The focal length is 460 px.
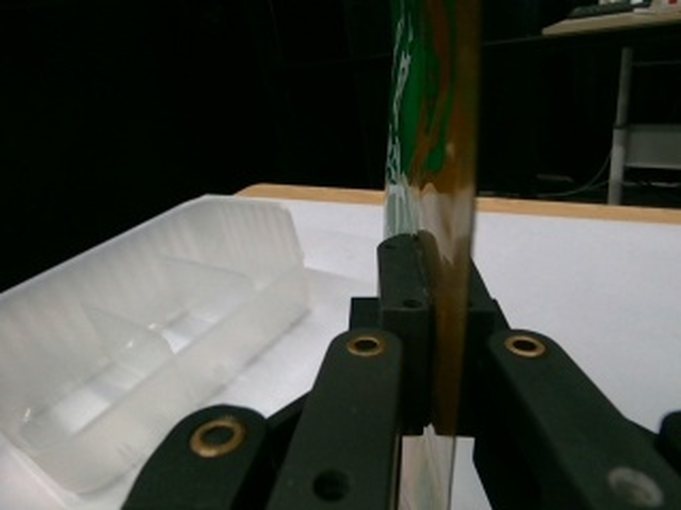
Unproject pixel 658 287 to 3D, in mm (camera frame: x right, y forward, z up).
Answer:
(241, 330, -25)

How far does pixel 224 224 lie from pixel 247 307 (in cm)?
12.6

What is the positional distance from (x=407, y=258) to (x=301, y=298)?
0.299 m

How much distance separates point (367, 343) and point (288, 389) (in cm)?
26.8

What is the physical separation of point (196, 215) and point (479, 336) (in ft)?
1.319

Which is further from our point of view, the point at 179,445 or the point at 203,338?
the point at 203,338

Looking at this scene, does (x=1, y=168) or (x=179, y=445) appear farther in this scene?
(x=1, y=168)

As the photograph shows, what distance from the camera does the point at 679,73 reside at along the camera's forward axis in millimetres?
1351

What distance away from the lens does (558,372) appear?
2.49 inches

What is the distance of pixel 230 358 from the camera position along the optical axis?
0.346 meters

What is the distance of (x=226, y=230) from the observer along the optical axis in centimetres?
44.5

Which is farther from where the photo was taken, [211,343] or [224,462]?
[211,343]

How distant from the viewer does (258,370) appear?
0.352 meters

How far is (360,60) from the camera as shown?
4.319 ft

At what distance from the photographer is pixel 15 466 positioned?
331mm

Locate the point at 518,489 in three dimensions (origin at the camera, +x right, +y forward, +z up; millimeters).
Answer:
(26, 65, -34)

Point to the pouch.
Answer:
(437, 137)

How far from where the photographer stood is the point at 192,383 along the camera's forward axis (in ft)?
1.057
